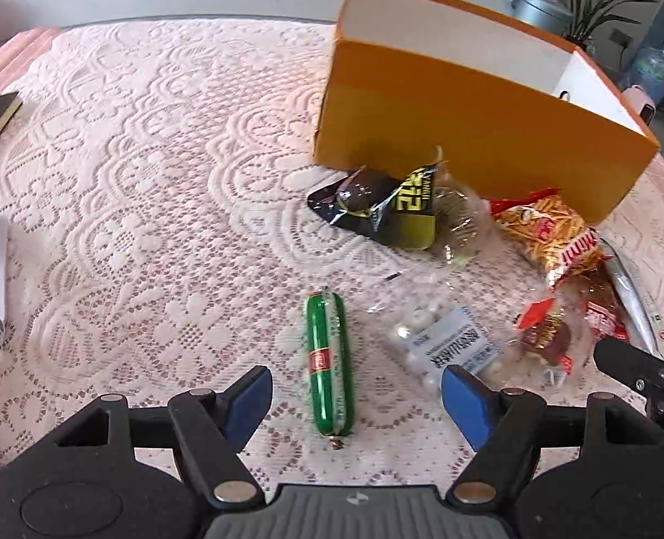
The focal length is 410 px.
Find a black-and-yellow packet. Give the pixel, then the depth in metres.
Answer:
[387,198], 0.274 metres

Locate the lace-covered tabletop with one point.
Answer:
(146, 174)

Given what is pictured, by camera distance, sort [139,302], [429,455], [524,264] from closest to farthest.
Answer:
[429,455]
[139,302]
[524,264]

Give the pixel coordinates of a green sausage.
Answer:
[329, 363]

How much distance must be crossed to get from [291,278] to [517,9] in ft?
5.621

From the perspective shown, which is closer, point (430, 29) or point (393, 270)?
point (393, 270)

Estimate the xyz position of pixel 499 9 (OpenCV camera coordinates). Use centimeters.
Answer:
(70.3, -113.6, 139.2)

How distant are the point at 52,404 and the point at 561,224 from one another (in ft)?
1.188

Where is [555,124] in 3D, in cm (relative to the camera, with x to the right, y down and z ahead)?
(16.9, -11.3, 26.4)

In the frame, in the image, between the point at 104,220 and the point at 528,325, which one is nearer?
the point at 528,325

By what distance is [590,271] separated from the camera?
0.294 meters

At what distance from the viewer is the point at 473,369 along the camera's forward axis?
0.225m

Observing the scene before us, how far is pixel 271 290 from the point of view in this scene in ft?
0.840

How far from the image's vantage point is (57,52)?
41.0cm

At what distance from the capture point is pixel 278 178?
0.316m

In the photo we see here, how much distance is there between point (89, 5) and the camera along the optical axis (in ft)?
4.092

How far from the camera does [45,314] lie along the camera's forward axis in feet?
0.713

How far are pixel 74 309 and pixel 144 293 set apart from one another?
51 mm

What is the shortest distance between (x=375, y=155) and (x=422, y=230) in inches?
3.18

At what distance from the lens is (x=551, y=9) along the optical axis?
120.5 centimetres
